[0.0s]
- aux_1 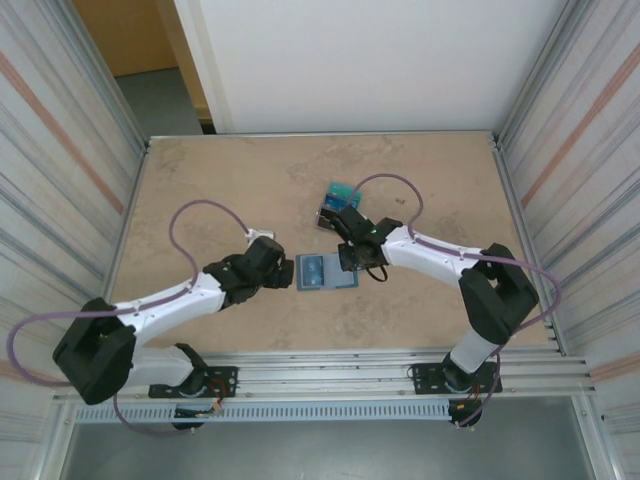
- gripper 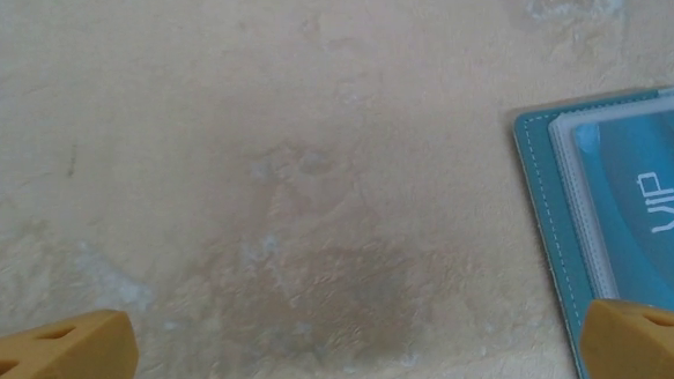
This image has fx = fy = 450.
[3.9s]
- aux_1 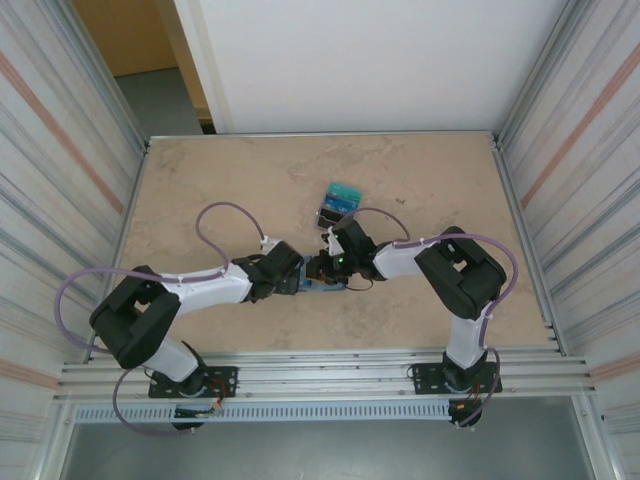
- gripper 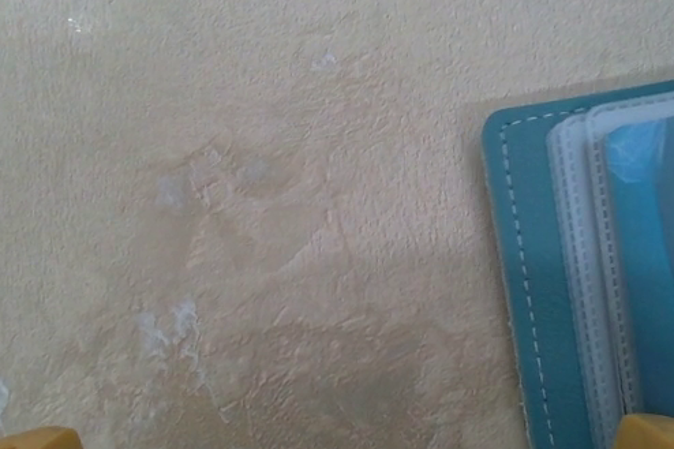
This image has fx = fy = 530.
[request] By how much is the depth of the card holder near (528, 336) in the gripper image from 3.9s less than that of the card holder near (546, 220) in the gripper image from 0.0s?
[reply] 5.6 cm
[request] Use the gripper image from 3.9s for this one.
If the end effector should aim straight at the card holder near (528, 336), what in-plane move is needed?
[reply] 3.6 cm to the right, 1.1 cm up
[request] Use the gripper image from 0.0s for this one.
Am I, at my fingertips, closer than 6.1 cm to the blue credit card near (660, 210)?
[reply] nope
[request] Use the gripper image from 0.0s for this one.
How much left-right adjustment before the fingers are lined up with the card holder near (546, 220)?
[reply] 6.9 cm to the right
